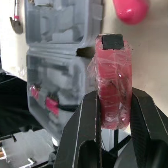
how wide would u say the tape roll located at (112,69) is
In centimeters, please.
1.8 centimeters or so.
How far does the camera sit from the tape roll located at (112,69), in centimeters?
I'd say 7.6 centimeters.
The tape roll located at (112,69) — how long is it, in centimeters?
I'd say 5.3 centimeters.
